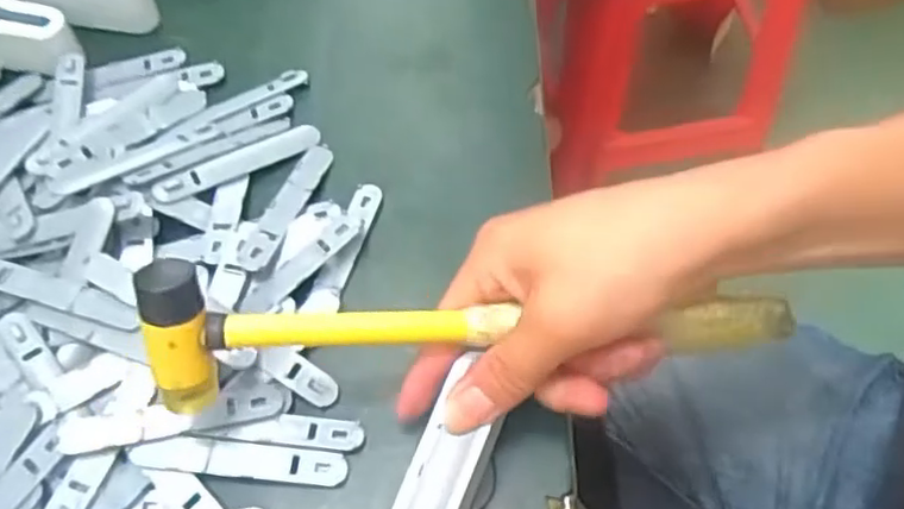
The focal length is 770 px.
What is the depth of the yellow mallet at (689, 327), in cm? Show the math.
Edges: (140, 332), (795, 332)
Physical span: about 26.5 cm
Span in the image = 795 - 140 = 655 px
Depth = focal length * physical span / span in the image = 770 * 26.5 / 655 = 31.2 cm
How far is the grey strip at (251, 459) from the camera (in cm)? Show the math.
Edges: (131, 449), (348, 471)
Physical span: about 9.8 cm
Span in the image = sqrt((348 - 131)^2 + (471 - 449)^2) = 218 px
Depth = focal length * physical span / span in the image = 770 * 9.8 / 218 = 34.6 cm
